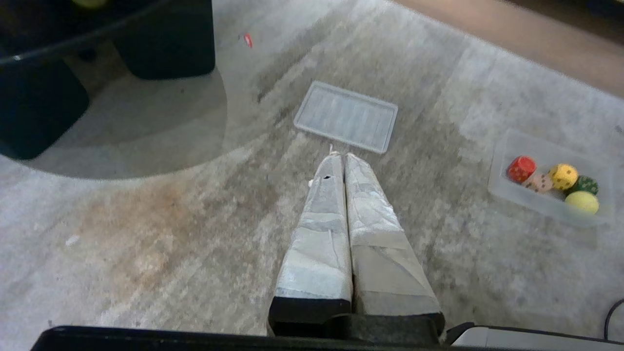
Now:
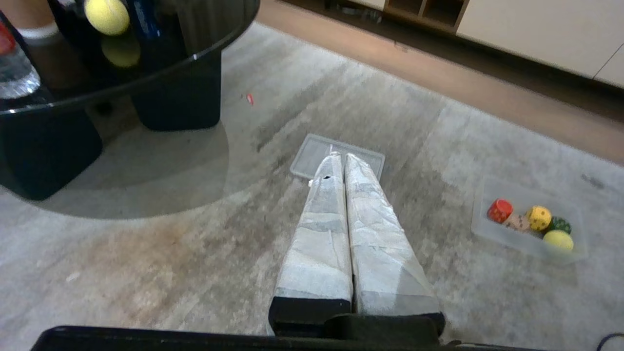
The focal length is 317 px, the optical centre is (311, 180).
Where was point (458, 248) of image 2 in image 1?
[473, 209]
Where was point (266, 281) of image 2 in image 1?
[269, 244]
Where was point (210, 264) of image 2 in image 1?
[211, 227]
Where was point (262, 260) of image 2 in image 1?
[265, 222]
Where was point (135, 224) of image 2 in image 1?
[131, 185]
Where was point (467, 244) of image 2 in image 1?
[482, 205]
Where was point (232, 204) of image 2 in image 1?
[232, 162]
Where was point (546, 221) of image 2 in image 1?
[571, 181]
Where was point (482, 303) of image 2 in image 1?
[493, 267]
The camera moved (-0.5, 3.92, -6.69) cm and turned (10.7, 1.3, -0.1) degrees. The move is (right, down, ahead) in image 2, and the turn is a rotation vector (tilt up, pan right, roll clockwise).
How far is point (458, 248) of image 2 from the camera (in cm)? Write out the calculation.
Match in image 1: (473, 209)
Lens distortion: small
With the camera's turn undone = (473, 209) rotated by (-10.7, -1.3, 0.1) degrees = (469, 270)
Shift in y = 270 - 248 = 22 px
Pixels from centre = 270 - 180 = 90 px
Depth = (focal length × move down - pixels from centre × move ahead) / shift = (317 × 3.92 - 90 × (-6.69)) / 22 = (1242.64 - (-602.1)) / 22 = 1844.74 / 22 = 83.9 cm
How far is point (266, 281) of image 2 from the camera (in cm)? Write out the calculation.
Match in image 1: (269, 244)
Lens distortion: small
With the camera's turn undone = (269, 244) rotated by (-10.7, -1.3, 0.1) degrees = (259, 309)
Shift in y = 309 - 281 = 28 px
Pixels from centre = 309 - 180 = 129 px
Depth = (focal length × move down - pixels from centre × move ahead) / shift = (317 × 3.92 - 129 × (-6.69)) / 28 = (1242.64 - (-863.01)) / 28 = 2105.65 / 28 = 75.2 cm
